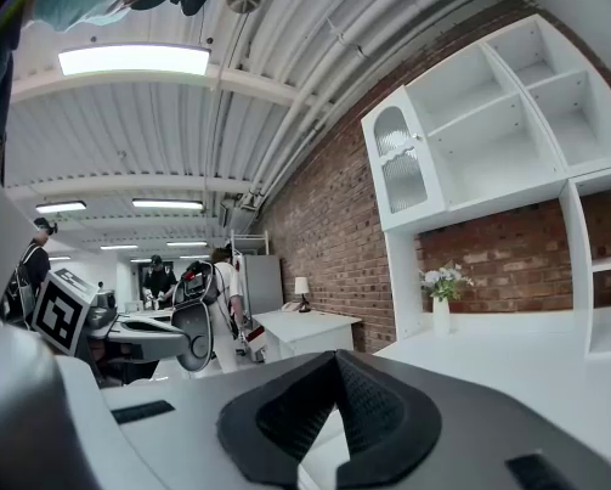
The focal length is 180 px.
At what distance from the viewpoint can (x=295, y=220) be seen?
240.7cm

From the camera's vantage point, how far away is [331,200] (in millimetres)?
1727

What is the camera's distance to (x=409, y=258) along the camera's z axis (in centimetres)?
83.8

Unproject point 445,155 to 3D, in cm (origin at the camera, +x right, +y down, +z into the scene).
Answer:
(62.4, -43.3, 65.9)

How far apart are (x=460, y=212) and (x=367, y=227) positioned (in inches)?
30.61

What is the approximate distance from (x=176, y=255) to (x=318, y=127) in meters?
5.38

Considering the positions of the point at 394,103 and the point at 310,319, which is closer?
the point at 394,103

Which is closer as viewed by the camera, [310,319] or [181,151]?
[310,319]

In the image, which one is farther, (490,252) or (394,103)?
(394,103)

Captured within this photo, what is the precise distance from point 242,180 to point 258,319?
2.49 m

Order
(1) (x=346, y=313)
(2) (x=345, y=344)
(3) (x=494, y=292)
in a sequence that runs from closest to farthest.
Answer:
(3) (x=494, y=292)
(2) (x=345, y=344)
(1) (x=346, y=313)

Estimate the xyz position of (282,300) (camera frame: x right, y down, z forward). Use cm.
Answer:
(-35.1, 81.5, 263.2)

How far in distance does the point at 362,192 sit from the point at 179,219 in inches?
189.82

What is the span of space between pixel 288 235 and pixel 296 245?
0.30 meters

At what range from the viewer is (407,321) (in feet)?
2.41

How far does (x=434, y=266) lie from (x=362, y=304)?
2.155 ft

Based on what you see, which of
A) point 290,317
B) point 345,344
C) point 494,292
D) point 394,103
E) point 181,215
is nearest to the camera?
point 494,292

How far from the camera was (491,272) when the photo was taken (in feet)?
1.88

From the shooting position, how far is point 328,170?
5.804 feet

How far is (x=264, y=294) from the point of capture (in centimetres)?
253.6

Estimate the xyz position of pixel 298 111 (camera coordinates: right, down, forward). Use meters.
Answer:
(-0.096, -1.197, 1.480)

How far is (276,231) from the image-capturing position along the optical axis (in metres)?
3.06

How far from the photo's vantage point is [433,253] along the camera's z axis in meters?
0.84
